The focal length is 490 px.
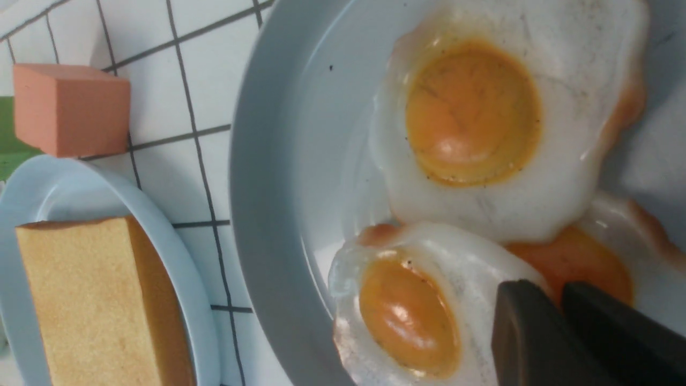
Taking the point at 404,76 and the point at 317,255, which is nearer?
the point at 404,76

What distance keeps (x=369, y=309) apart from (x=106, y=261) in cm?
16.5

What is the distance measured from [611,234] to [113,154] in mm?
238

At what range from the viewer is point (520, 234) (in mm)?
127

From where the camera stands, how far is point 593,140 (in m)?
0.117

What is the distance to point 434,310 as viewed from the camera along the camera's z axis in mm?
123

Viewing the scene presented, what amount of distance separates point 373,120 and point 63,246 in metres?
0.199

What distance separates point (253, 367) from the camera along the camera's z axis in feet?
0.757

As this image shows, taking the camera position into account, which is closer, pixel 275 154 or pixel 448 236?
pixel 448 236

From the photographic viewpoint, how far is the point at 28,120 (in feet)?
0.766

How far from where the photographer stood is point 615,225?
0.127 metres

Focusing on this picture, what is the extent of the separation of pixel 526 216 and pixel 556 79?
0.035 metres

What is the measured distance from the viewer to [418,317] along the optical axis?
125 mm

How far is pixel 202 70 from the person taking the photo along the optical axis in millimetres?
214

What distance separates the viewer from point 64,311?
0.271 metres

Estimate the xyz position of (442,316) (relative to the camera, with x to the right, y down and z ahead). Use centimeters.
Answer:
(2.2, 2.9, 12.2)

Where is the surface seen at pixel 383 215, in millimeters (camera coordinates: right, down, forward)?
(11, 5, 172)

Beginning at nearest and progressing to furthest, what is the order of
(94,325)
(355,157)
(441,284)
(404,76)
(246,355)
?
(441,284) < (404,76) < (355,157) < (246,355) < (94,325)

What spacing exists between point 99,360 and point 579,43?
0.871ft

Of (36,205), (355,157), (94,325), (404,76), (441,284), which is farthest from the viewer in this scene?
(36,205)

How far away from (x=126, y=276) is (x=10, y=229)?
12.6cm

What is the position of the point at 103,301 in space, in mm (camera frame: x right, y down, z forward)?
(-126, 50, 247)

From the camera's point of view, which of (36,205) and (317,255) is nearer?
(317,255)
